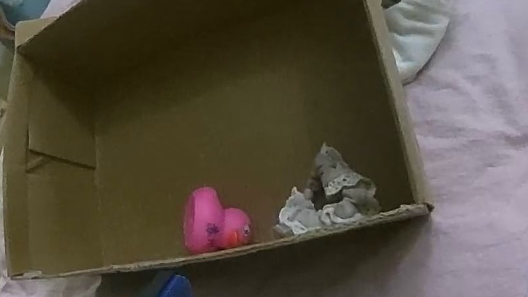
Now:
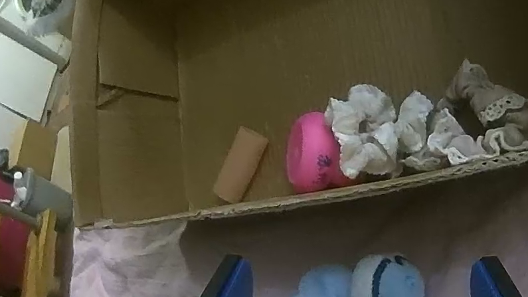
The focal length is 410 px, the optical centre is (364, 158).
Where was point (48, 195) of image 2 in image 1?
out of view
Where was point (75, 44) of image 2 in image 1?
[8, 109]
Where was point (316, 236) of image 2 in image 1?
[209, 292]
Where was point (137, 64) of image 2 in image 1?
[61, 133]
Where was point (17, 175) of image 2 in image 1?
out of view
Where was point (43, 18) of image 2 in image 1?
out of view
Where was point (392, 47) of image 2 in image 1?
[272, 131]
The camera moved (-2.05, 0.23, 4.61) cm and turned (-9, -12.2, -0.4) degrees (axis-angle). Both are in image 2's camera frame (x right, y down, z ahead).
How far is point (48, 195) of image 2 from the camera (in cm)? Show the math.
Match in image 1: out of view, so can't triangulate
Estimated depth ~ 128.8 cm
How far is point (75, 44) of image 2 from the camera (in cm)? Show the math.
Match in image 1: (8, 109)
Lens distortion: too large to triangulate
Estimated depth ~ 22.0 cm
